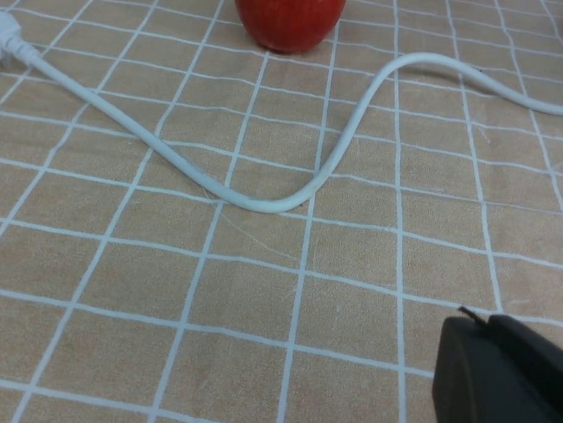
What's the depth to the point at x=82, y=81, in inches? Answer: Approximately 13.1 inches.
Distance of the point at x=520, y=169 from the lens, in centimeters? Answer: Approximately 33.8 centimeters.
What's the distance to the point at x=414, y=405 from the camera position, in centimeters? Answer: Approximately 21.6 centimeters.
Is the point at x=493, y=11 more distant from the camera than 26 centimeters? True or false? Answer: True.
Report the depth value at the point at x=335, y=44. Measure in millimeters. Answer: Approximately 411 millimeters.
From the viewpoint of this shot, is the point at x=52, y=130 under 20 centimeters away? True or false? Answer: False.
